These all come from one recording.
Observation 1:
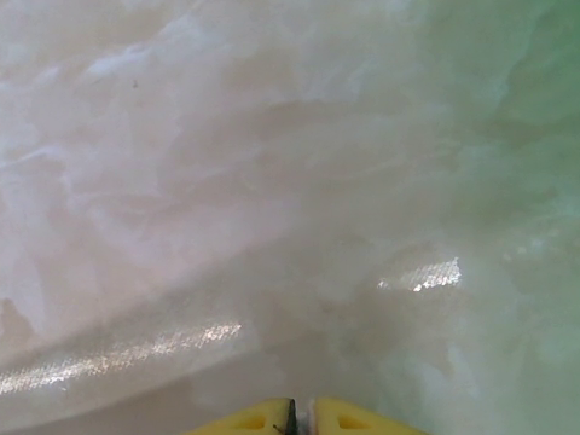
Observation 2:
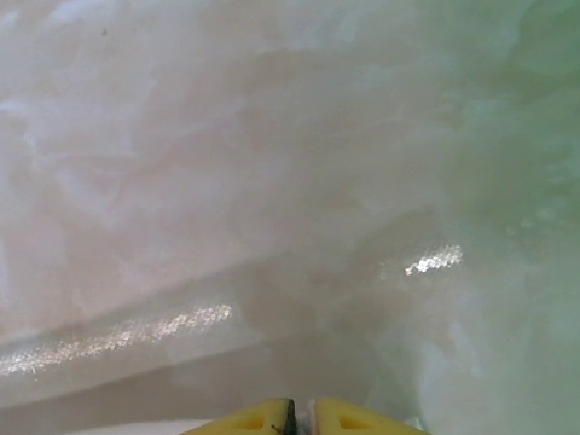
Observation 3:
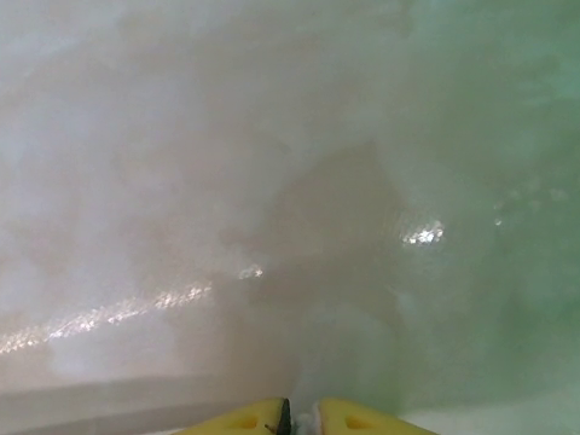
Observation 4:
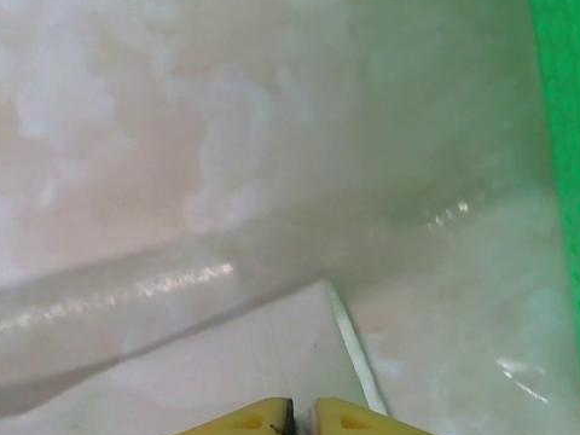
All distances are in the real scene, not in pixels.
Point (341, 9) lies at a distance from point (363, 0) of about 0.6 centimeters.
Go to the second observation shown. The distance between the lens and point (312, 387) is 12.3 centimeters.
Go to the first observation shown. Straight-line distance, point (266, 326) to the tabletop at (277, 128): 5.6 centimeters.
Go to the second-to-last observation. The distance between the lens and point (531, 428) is 9.3 centimeters.
